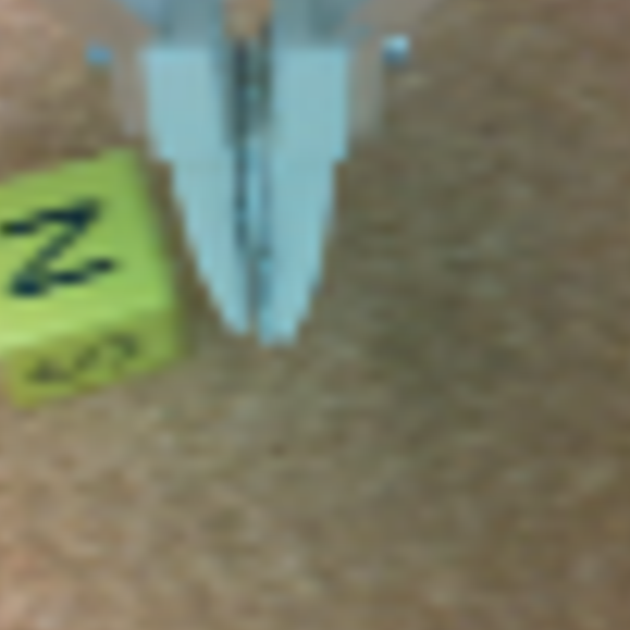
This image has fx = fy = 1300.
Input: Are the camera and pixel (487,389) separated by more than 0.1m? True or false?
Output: true
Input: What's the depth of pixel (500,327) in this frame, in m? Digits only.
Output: 0.274
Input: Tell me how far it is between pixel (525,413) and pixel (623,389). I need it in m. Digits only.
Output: 0.021
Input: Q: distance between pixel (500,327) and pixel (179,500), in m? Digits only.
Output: 0.076
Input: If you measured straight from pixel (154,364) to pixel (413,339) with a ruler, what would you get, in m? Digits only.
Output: 0.054
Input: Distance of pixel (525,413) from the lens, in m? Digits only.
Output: 0.267
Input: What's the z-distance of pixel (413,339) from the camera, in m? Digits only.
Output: 0.272
